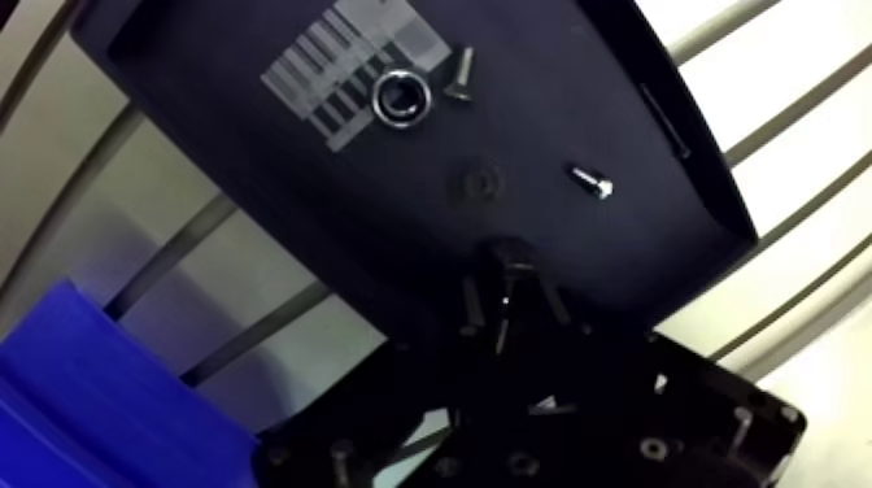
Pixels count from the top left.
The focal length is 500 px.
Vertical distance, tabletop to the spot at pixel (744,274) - 0 in
